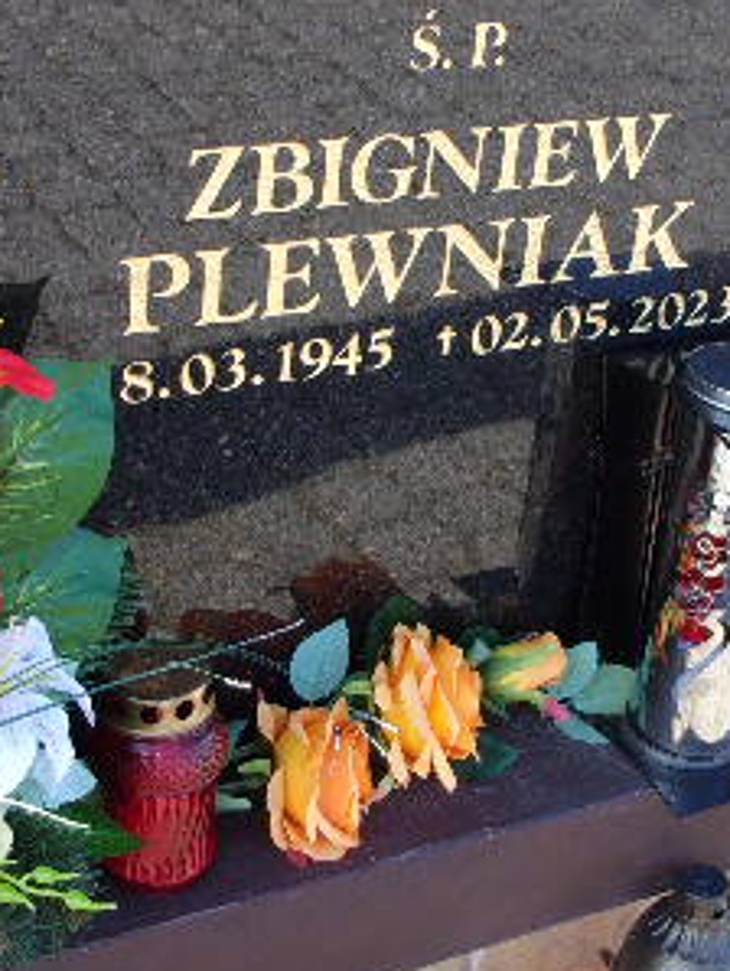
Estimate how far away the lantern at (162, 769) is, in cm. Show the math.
Edge pixels: (161, 647), (161, 892)
Physical span: about 13.1 cm
Span in the image = 892 - 647 = 245 px
Focal length: about 1690 px
Distance from the camera = focal length * physical span / span in the image = 1690 * 13.1 / 245 = 90.4 cm
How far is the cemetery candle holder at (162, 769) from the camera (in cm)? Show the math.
Edge pixels: (161, 646), (161, 892)
Physical span: about 13.2 cm
Span in the image = 892 - 646 = 246 px
Distance from the camera = focal length * physical span / span in the image = 1690 * 13.2 / 246 = 90.7 cm
